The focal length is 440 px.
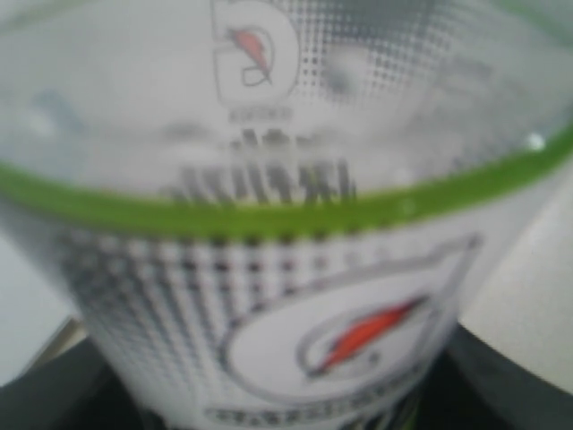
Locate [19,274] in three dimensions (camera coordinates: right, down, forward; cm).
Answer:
(-14.7, 4.4, 24.7)

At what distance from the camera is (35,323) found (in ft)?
0.707

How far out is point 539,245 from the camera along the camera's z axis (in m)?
0.207

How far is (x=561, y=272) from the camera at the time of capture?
19.3cm

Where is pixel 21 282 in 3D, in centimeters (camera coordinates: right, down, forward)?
(-14.3, 4.8, 24.2)

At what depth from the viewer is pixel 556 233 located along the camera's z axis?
0.693 ft

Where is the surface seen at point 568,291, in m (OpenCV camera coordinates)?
(0.117, 0.040, 0.184)

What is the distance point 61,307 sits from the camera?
0.221m

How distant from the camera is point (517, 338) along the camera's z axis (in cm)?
17.1

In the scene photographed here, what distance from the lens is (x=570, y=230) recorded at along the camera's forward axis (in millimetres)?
211

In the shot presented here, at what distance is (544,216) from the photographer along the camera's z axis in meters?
0.223

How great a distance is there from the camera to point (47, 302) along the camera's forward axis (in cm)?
22.6
